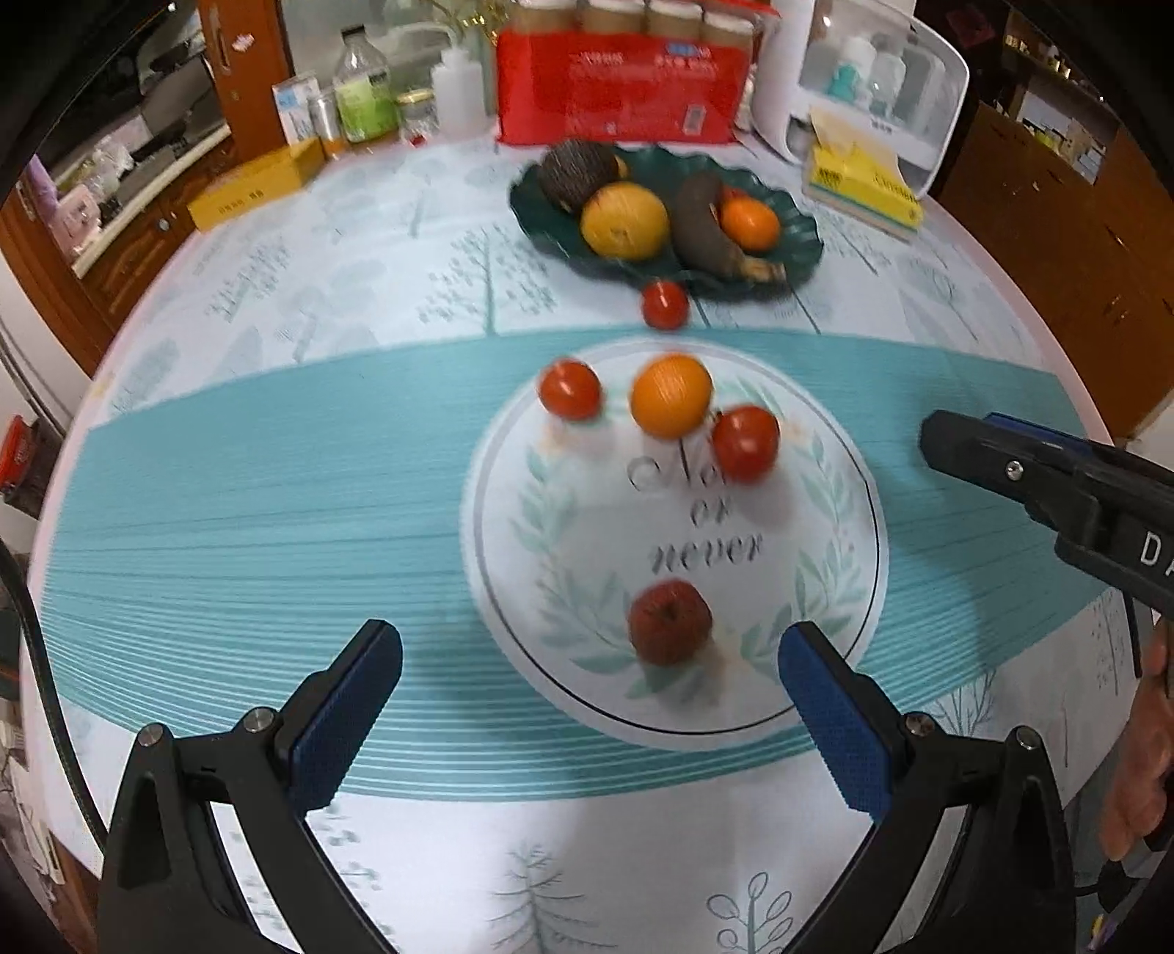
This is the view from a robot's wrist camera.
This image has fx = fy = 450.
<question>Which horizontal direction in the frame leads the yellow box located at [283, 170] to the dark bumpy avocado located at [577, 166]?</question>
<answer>right</answer>
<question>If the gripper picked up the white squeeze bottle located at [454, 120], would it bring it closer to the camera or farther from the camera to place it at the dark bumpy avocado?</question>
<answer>closer</answer>
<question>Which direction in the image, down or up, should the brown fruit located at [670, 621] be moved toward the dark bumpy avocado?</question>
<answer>up</answer>
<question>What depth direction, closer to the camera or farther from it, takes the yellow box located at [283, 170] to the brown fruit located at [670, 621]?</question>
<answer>closer</answer>
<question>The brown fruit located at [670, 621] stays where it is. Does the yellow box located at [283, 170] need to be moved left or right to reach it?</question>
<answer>right</answer>
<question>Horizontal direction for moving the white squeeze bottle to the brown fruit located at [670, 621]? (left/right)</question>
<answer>right</answer>
